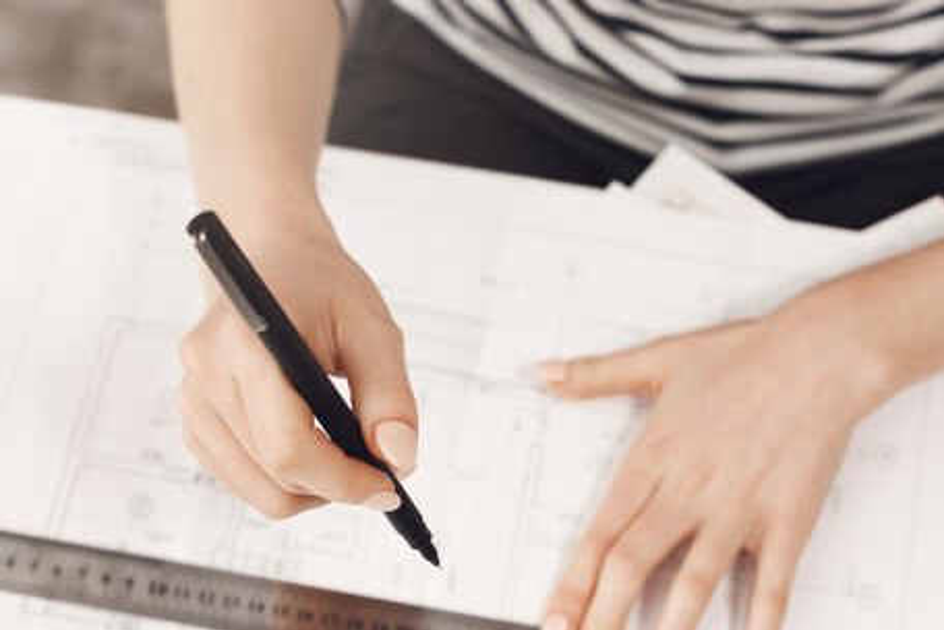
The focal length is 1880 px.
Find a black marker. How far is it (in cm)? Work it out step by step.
Location: (299, 365)
Opposite edges: (195, 216), (439, 564)
Span in pixels = sqrt((439 - 195)^2 + (564 - 216)^2) = 425 px
True span: about 14.7 cm
Depth = focal length * true span / span in pixels = 1880 * 14.7 / 425 = 65.0 cm
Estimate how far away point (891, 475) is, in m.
0.806
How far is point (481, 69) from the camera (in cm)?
92.3
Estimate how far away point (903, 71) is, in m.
0.879
